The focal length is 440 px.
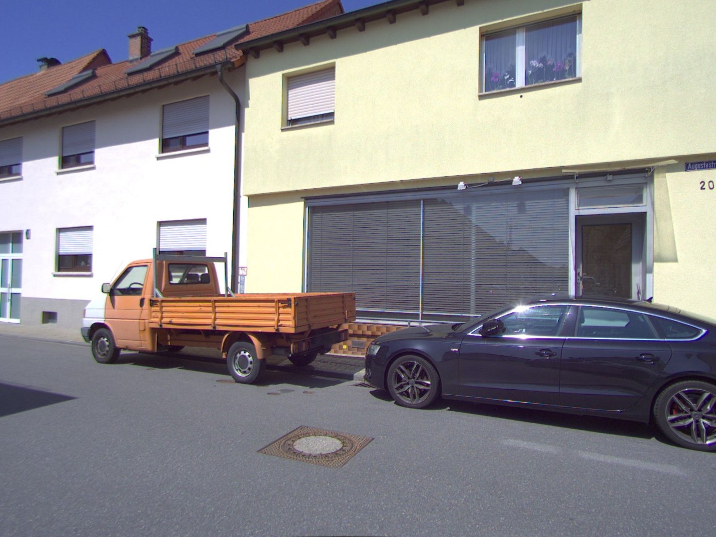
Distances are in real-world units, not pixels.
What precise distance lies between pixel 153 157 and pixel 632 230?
11023 millimetres

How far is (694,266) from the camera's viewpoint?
6690 millimetres

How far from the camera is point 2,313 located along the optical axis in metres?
14.5

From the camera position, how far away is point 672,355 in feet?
14.4

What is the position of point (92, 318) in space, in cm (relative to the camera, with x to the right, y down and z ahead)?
(-488, 88, 796)

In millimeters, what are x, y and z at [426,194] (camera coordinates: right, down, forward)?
(1307, -1367, 8489)

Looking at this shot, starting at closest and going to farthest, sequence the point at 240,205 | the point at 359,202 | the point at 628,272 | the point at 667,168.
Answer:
the point at 667,168 → the point at 628,272 → the point at 359,202 → the point at 240,205

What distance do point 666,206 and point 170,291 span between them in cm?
825

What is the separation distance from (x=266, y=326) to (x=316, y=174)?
13.2ft

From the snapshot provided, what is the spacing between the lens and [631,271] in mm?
7534

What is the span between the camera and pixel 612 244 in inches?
419

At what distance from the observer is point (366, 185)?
29.3 feet

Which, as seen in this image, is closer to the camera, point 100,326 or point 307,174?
point 100,326

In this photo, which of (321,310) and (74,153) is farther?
(74,153)

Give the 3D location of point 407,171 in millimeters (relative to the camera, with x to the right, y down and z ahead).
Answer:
(943, -1776, 8428)

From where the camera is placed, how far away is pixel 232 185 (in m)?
10.2

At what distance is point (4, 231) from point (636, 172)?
18133 millimetres

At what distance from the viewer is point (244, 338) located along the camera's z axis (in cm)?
661

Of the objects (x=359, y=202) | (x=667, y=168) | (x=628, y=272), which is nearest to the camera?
(x=667, y=168)

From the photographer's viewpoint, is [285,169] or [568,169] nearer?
[568,169]

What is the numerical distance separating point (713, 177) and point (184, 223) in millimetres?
10643

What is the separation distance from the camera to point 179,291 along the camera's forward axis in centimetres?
808

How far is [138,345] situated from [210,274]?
1.91m
